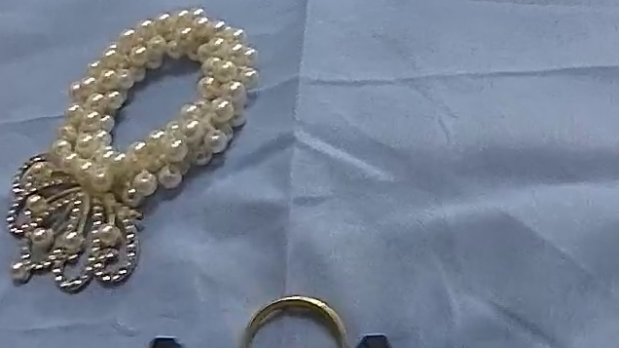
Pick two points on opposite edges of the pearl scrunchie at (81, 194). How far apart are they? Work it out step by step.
Actual size: about 9.0 cm
Edge pixels: (22, 282), (222, 21)
Apparent size = sqrt((222 - 22)^2 + (282 - 21)^2) = 329 px
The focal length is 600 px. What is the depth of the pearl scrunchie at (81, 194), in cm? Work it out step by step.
Distance from the camera = focal length * actual size / apparent size = 600 * 9.0 / 329 = 16.4 cm
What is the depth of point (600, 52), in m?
0.14
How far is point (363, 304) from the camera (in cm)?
12.3
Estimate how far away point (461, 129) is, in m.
0.14
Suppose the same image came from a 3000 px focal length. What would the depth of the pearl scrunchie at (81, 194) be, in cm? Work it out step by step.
Distance from the camera = focal length * actual size / apparent size = 3000 * 9.0 / 329 = 82.1 cm
